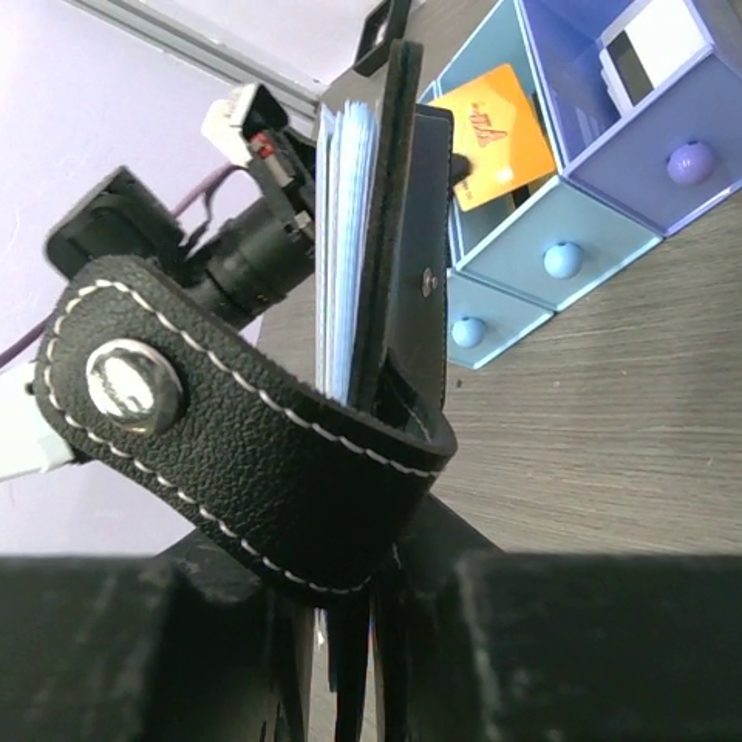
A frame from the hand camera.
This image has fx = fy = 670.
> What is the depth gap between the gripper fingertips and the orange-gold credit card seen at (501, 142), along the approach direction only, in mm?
About 265 millimeters, forward only.
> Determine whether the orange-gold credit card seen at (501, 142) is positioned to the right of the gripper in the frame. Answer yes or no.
Yes.
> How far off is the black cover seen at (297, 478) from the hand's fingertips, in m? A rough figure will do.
Close to 0.08 meters.
